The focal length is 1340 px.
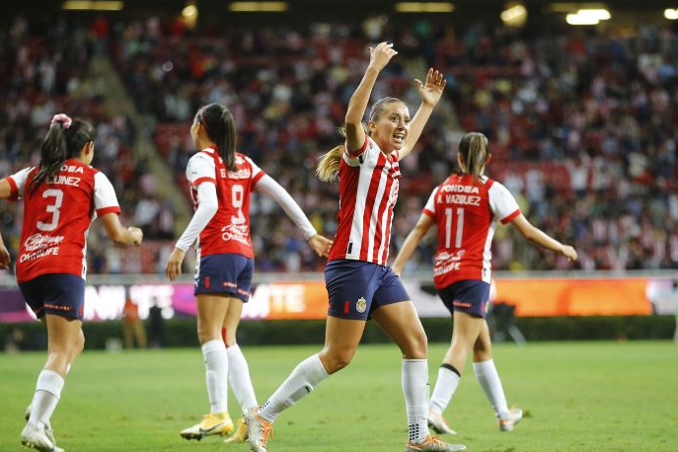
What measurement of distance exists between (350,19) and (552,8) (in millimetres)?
6734

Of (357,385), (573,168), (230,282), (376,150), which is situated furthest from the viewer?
(573,168)

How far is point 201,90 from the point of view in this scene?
39789 millimetres

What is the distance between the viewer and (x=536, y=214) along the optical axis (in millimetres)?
36608

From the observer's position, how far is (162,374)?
70.6 ft

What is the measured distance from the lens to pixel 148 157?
122 feet

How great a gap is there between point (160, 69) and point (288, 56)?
416cm

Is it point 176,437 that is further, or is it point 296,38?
point 296,38

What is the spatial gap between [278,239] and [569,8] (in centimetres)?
1501

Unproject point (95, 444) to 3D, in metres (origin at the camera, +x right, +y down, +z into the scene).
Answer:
(-1.93, 1.74, 10.68)

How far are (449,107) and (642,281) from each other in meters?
9.56

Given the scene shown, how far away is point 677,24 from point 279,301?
64.6 ft

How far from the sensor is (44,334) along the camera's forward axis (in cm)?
3171

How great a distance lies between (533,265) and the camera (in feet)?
117

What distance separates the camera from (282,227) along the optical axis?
117 feet

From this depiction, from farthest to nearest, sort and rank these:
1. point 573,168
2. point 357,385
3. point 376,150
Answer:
point 573,168
point 357,385
point 376,150

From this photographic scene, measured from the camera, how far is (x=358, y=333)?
29.3ft

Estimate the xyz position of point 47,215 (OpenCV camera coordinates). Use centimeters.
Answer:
(-216, -8, 998)

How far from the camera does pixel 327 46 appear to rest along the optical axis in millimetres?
42604

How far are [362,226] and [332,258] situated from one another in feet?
1.01

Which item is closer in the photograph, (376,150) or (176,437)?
(376,150)

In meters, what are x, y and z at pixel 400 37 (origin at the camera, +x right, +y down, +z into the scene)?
(2.01, -6.22, 43.99)

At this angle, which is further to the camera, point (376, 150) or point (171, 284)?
point (171, 284)
